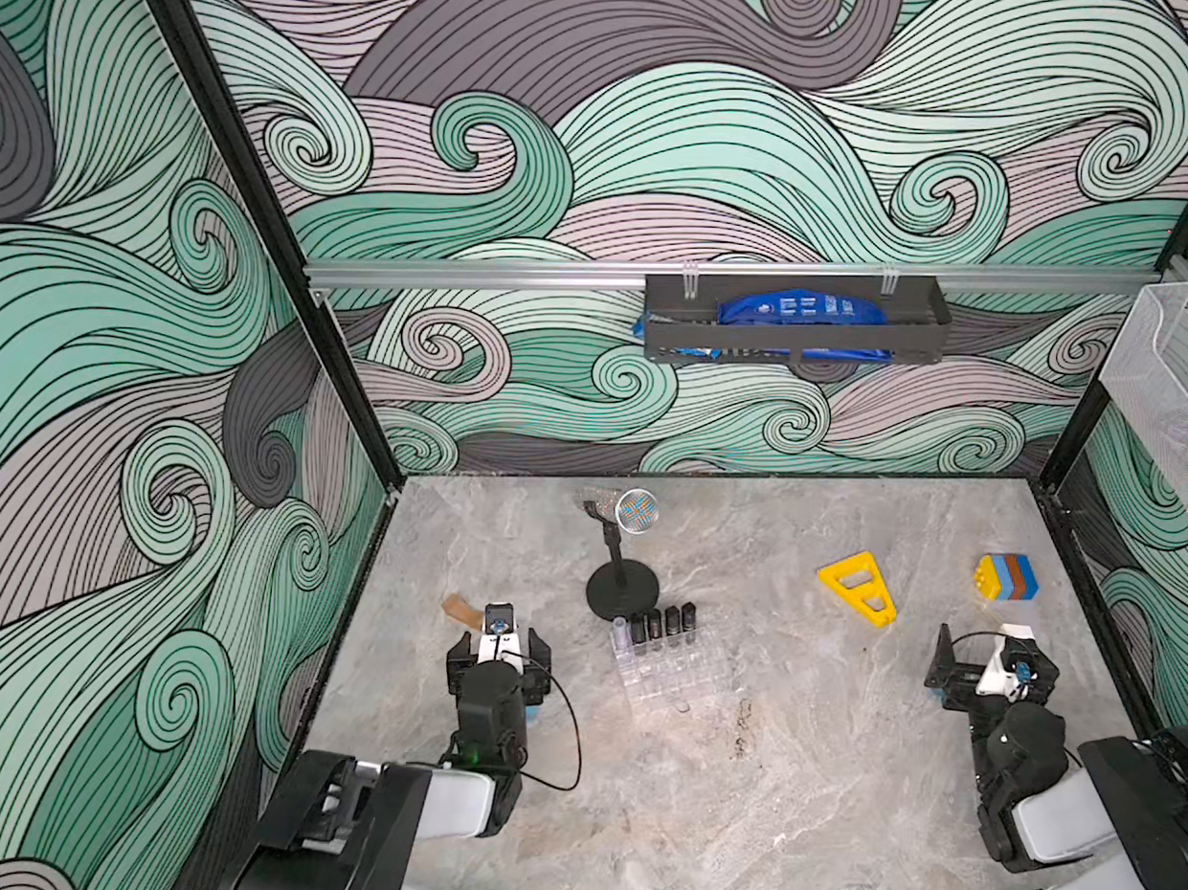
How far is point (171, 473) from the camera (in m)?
0.75
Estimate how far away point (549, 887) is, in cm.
80.8
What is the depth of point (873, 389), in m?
1.15
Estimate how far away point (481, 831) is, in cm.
65.1
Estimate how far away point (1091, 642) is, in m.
1.02
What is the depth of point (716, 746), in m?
0.92
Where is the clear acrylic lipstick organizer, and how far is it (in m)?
(656, 673), 0.956 m
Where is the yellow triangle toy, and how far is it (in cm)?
(861, 594), 105.7 cm
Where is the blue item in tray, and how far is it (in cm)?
(796, 305), 94.5 cm
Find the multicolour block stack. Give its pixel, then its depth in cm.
(997, 577), 107.1 cm
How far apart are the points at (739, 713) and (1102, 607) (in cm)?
63.7
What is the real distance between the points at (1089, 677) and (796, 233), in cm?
74.1
